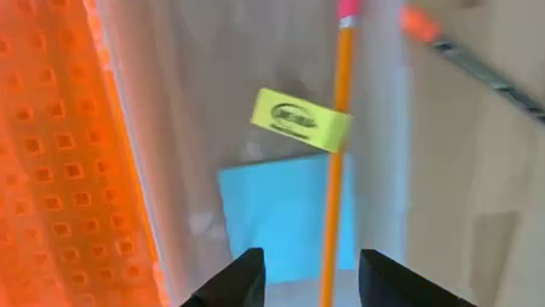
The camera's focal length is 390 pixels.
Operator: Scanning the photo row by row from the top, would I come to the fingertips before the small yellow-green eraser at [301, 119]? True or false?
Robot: False.
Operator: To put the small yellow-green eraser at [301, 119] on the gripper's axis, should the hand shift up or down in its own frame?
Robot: It's up in the gripper's frame.
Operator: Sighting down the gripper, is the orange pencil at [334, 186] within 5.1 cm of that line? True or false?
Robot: true
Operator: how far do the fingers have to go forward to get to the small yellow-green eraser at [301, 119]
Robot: Close to 10.5 cm.
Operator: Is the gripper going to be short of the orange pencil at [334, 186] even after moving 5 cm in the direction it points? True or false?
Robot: true
